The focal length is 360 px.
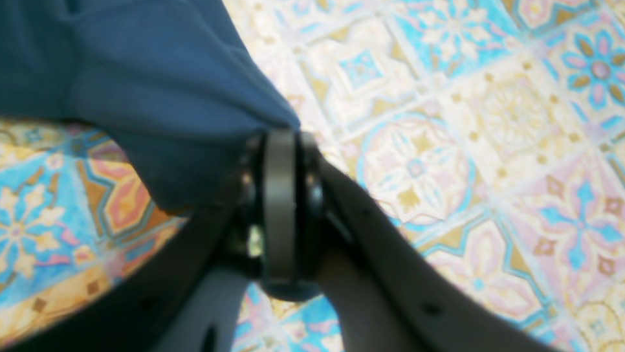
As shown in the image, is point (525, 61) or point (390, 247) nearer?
point (390, 247)

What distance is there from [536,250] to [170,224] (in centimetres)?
25.6

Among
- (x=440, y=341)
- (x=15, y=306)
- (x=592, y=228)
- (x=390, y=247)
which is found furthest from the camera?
(x=592, y=228)

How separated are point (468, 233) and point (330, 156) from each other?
0.365ft

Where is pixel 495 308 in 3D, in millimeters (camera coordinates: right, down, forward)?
(123, 90, 248)

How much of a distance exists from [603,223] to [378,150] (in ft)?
0.564

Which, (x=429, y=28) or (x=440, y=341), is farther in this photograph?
(x=429, y=28)

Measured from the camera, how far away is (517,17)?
30.8 centimetres

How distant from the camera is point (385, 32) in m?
0.291

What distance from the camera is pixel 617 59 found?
0.310 meters

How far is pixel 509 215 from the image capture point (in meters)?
0.265

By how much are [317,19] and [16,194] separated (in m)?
0.256

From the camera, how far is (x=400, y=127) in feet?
0.894

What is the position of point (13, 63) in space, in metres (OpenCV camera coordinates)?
(-0.184, -0.070, 0.204)

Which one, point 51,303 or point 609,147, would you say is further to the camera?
point 609,147

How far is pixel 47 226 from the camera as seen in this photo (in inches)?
8.85

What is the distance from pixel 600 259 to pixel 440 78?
173mm

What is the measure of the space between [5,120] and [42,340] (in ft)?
0.896

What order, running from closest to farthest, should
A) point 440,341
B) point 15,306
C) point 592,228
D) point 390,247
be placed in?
1. point 440,341
2. point 390,247
3. point 15,306
4. point 592,228

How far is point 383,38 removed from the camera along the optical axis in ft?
0.950

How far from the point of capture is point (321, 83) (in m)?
0.274

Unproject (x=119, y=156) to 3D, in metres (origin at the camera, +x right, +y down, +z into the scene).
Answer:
(-0.137, -0.014, 0.242)

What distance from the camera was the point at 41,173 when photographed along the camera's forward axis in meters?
0.232
